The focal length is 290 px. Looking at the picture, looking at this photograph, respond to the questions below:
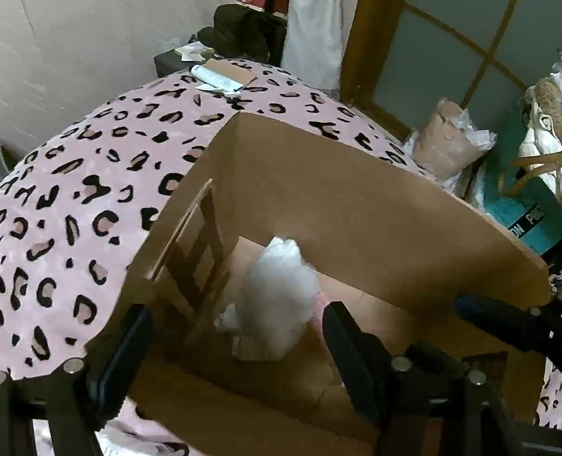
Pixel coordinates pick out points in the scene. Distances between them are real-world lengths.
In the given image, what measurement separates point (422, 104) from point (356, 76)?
32.6 centimetres

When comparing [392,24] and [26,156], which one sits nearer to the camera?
[26,156]

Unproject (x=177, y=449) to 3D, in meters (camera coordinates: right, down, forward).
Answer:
(-0.083, 0.196, 0.185)

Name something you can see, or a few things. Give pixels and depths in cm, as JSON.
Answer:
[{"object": "open cardboard box", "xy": [386, 217], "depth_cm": 17.7}, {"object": "pink leopard-print cover", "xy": [26, 245], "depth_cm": 25.0}]

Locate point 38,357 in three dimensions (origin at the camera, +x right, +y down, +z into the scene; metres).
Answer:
(-0.238, 0.133, 0.191)

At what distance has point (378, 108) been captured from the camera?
1286mm

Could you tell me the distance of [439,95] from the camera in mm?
1018

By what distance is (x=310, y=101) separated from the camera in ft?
1.449

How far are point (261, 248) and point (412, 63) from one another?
1.190 metres

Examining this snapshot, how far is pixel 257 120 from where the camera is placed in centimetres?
15.1

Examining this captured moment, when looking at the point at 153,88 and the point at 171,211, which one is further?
the point at 153,88

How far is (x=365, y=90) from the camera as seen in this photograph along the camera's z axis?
4.103 feet

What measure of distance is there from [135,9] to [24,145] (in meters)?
0.646

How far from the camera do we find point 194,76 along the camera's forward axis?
0.452 metres

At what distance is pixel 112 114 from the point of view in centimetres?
37.8

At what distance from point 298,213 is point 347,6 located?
3.587 feet

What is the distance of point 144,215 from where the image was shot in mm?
294

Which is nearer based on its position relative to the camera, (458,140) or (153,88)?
(153,88)
